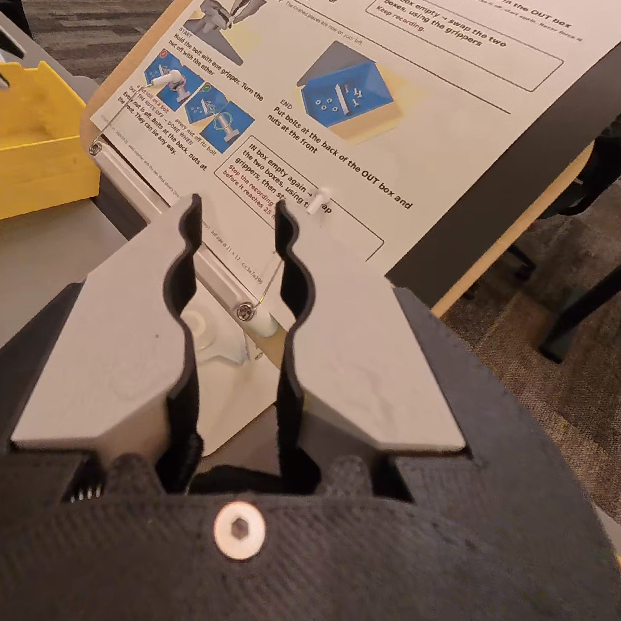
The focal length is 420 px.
- What distance is pixel (584, 471) from the camera at? (in mm) Reply in plain English.
- 1474 millimeters or so.
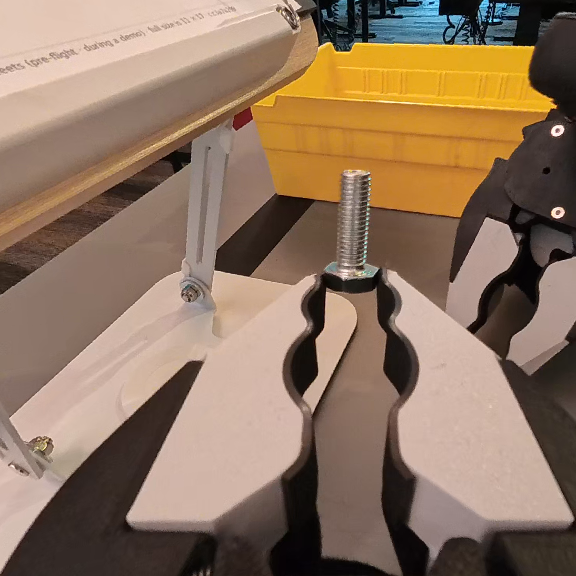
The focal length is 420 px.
- What distance is pixel (327, 199) from the camera at? (in mm) Reply in plain English.
- 438 millimeters or so.
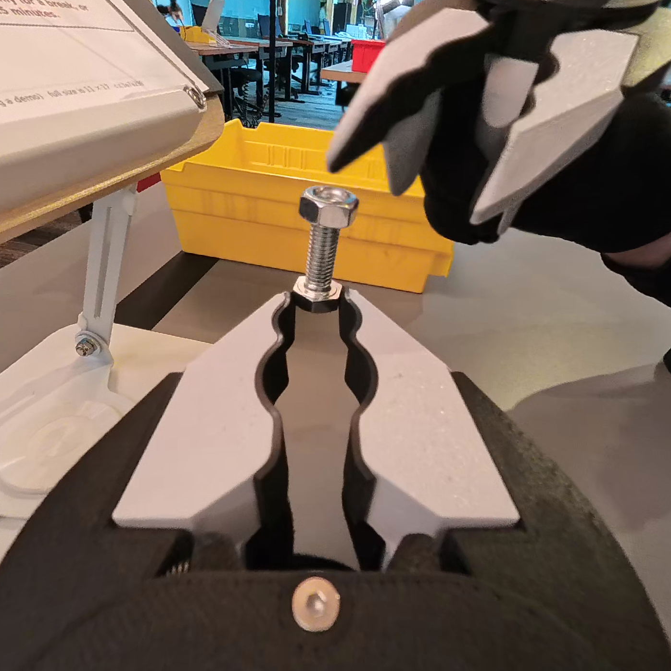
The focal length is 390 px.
- What distance is the hex nut located at (327, 206) from the camera at? (in mm) Reply in plain English.
- 115 millimeters or so.
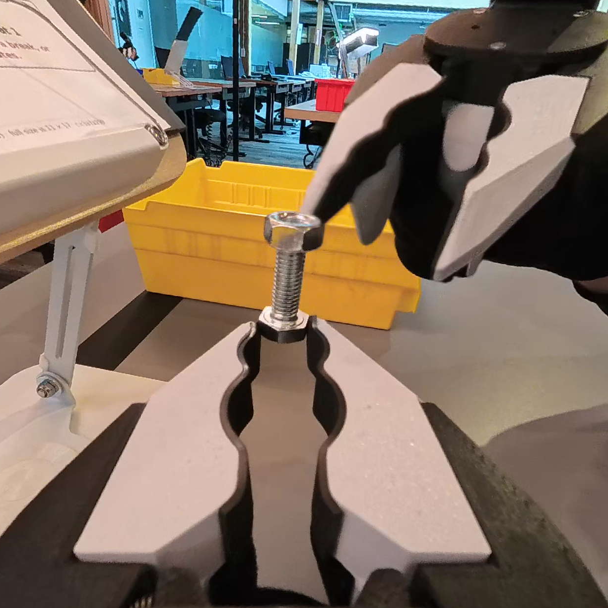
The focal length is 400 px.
- What distance is the yellow bin located at (221, 251) from the camera at? (in mm) Reply in plain English.
- 391 millimeters or so.
